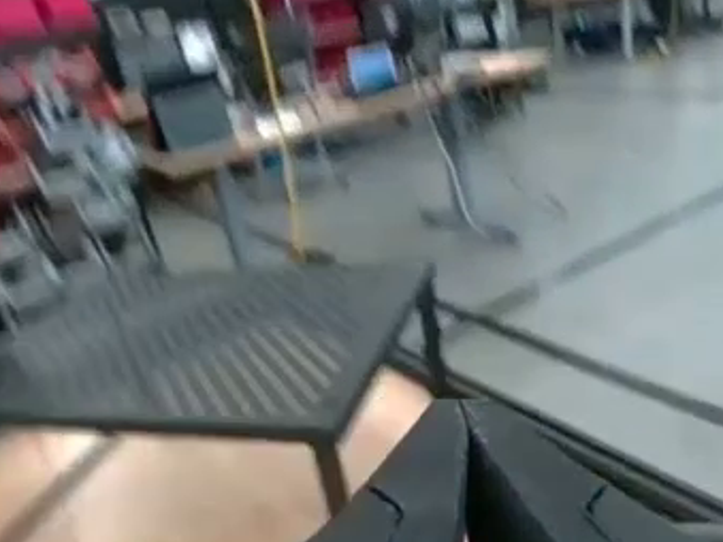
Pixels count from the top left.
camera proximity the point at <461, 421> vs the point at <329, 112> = The point at <461, 421>
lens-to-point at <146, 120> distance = 8.4 feet
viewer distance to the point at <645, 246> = 9.6 feet
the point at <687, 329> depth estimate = 7.4 feet
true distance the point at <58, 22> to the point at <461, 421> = 7.9 feet
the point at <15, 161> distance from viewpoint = 7.2 feet
